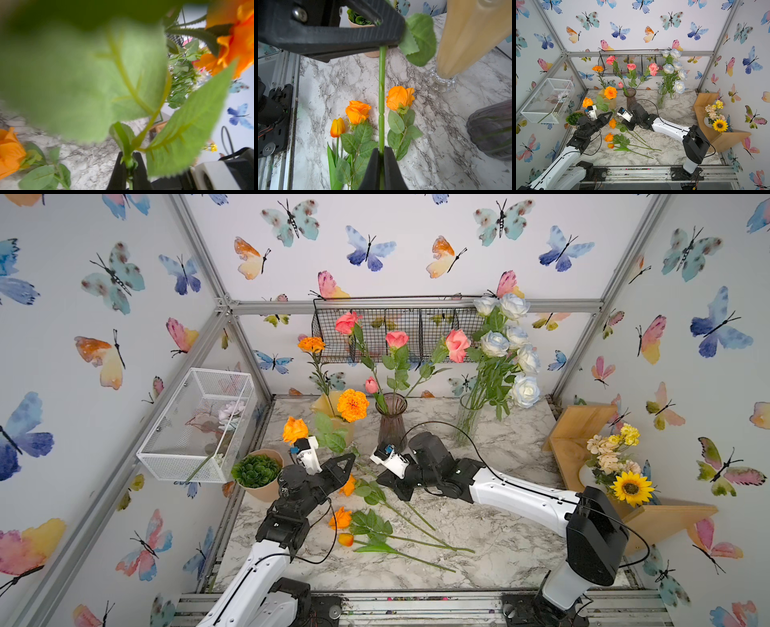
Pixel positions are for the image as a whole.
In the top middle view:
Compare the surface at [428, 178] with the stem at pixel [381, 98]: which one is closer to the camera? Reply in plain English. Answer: Weighing the surface at [428, 178] against the stem at pixel [381, 98] for camera distance, the nearer is the stem at pixel [381, 98].
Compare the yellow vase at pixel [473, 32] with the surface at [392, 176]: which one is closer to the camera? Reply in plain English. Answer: Weighing the yellow vase at pixel [473, 32] against the surface at [392, 176] for camera distance, the nearer is the surface at [392, 176].
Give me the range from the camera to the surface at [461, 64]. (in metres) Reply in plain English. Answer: The camera is separated from the surface at [461, 64] by 0.221 metres.
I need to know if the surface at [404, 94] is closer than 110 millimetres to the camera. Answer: No.
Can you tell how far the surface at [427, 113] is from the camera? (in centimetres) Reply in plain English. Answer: The estimated depth of the surface at [427, 113] from the camera is 29.7 centimetres.
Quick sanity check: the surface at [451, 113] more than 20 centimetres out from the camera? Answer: Yes.
